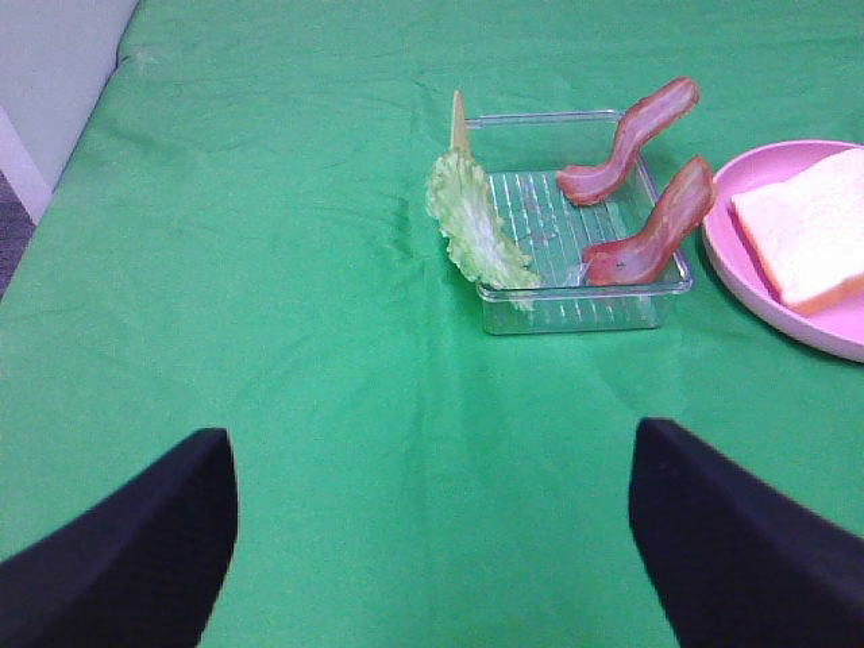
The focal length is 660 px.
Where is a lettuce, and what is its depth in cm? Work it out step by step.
Position in the image: (481, 250)
Opposite edges: (437, 160), (507, 288)
Size in pixels = √((507 − 437)² + (288 − 160)²) = 146 px
True size ≈ 9.5 cm
Depth = focal length × true size / size in pixels = 660 × 9.5 / 146 = 42.9 cm
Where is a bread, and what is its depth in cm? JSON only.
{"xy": [802, 223], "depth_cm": 47.8}
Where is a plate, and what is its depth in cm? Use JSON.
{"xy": [834, 330], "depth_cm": 44.3}
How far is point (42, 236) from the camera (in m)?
0.520
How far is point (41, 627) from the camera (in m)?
0.063
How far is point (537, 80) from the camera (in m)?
0.661
